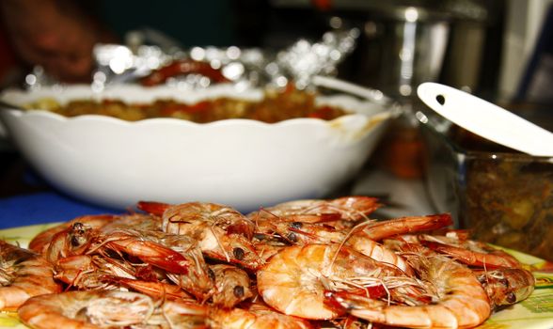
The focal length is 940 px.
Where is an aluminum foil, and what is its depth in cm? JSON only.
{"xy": [220, 59], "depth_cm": 89.4}
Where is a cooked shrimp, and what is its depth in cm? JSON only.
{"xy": [323, 273], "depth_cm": 43.9}
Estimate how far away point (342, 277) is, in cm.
43.7
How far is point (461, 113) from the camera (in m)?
0.480
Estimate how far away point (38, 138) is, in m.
0.578
